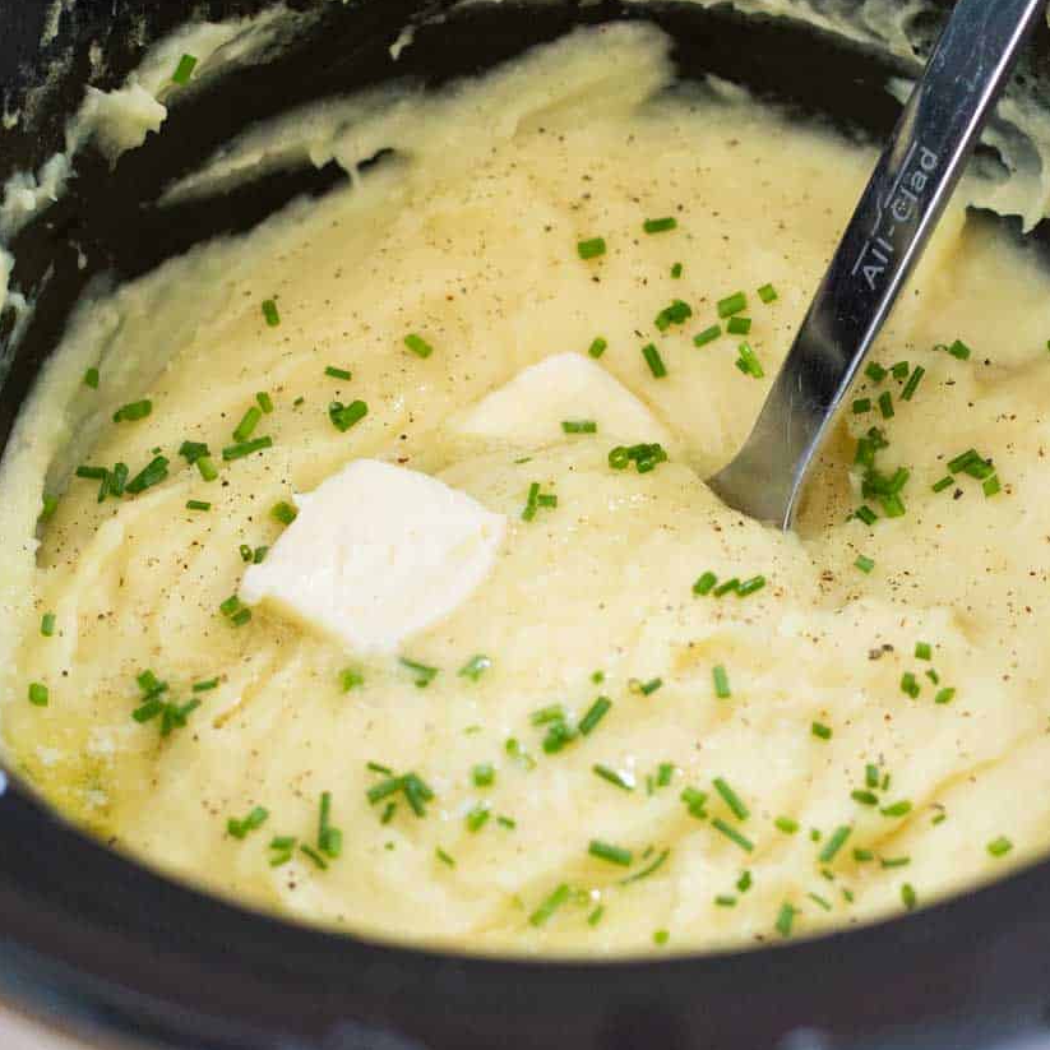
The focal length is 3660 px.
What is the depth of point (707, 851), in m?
0.59
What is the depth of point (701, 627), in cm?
62.5
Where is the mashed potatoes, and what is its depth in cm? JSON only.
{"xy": [611, 555], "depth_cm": 64.1}
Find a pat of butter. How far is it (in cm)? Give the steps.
Pixel: (377, 555)
Edge pixels: (239, 590), (505, 525)
Span in the image = √((505 - 239)² + (590 - 525)²) = 274 px
True span ≈ 4.8 cm
Depth = focal length × true span / span in the image = 3660 × 4.8 / 274 = 64.1 cm
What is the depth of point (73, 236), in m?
0.66
